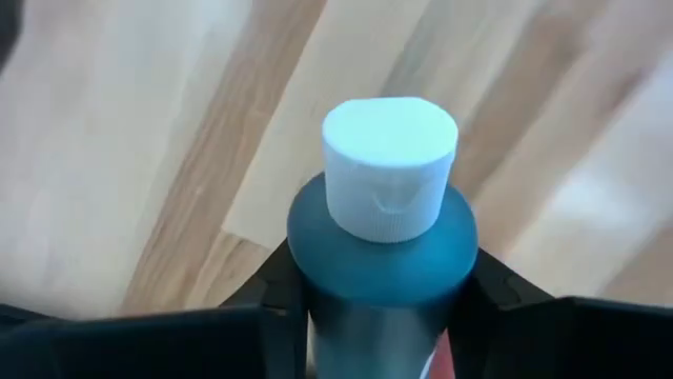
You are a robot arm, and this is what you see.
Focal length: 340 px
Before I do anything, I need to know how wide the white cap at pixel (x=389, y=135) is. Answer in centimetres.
2.5 centimetres
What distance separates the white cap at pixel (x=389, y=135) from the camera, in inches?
2.7 inches
